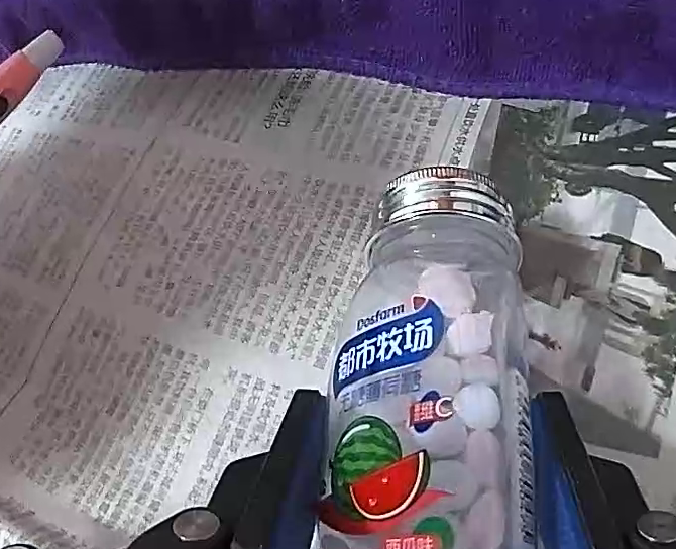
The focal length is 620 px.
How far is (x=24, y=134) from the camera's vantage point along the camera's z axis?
0.21 m

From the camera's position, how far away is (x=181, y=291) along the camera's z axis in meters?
0.16

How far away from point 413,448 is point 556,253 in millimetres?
72

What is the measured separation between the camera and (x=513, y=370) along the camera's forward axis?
97 mm

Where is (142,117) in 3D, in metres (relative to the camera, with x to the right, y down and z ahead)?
(-0.067, -0.052, 0.197)

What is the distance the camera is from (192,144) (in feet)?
0.61

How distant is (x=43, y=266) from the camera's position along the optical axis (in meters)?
0.18

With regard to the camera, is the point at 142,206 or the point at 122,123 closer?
the point at 142,206

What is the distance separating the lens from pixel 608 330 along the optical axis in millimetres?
128

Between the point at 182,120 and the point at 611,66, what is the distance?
0.13 m

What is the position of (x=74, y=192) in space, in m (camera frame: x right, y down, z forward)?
(-0.087, -0.026, 0.190)

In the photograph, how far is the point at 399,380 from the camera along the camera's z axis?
9.6 cm

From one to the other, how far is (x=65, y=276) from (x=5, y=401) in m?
0.04

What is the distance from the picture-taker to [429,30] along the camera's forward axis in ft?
0.52

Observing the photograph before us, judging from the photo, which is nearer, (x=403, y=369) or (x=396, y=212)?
(x=403, y=369)

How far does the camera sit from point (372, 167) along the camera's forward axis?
16.4cm

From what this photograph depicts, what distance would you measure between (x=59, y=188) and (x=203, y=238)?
66 millimetres

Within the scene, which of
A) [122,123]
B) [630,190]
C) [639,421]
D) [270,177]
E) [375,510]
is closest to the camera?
[375,510]

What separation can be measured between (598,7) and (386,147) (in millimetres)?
68

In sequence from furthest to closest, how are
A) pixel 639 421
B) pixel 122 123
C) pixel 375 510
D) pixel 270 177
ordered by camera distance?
pixel 122 123
pixel 270 177
pixel 639 421
pixel 375 510

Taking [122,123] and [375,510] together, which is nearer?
[375,510]

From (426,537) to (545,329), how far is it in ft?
0.22

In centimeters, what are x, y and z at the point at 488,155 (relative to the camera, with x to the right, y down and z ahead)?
(3.9, -3.1, 15.6)
